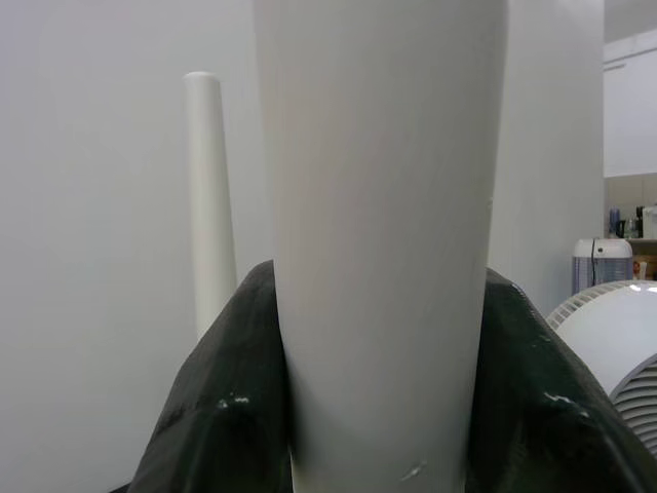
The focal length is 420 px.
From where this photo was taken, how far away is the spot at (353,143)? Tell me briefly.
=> It's about 5.4 centimetres away.
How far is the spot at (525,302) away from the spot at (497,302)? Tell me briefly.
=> The distance is about 0.5 centimetres.
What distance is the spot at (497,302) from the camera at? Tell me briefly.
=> The camera is 6.6 centimetres from the spot at (497,302).
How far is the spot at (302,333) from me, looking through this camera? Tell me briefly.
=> Its depth is about 6.1 centimetres.
